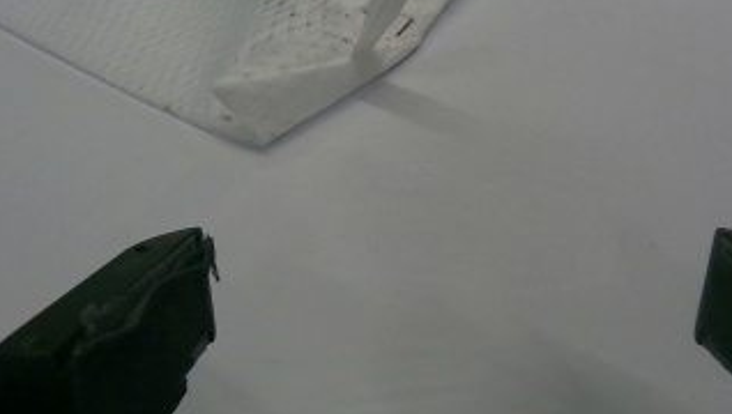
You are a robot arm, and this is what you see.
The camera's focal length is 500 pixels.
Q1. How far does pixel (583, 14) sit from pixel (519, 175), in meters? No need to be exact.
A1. Approx. 0.08 m.

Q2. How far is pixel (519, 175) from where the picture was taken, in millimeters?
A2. Approx. 159 mm.

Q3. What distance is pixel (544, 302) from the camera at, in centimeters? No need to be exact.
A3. Approx. 14 cm.

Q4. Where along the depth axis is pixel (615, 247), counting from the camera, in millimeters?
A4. Approx. 143 mm.

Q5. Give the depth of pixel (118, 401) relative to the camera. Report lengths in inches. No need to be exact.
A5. Approx. 3 in.

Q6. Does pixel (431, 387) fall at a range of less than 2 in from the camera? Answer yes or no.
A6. No.

